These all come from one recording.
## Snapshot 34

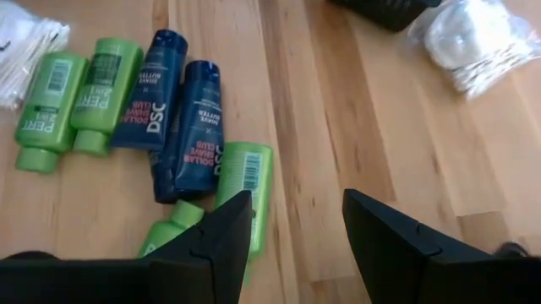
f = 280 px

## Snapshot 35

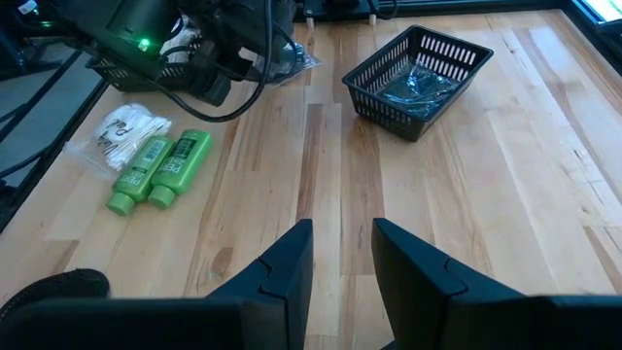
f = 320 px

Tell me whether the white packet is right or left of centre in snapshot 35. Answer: left
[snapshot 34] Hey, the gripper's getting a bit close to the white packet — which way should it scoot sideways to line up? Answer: right
